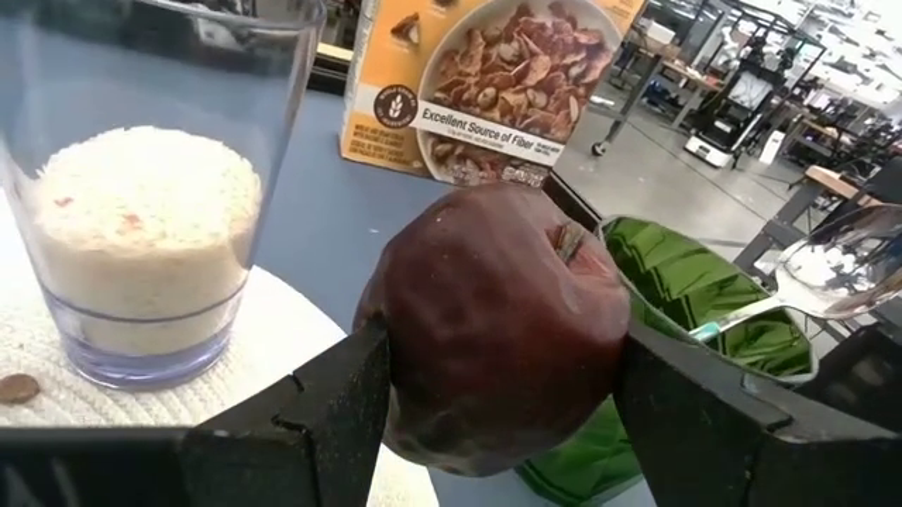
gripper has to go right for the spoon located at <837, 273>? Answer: Yes
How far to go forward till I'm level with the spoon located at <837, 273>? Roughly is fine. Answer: ~55 mm
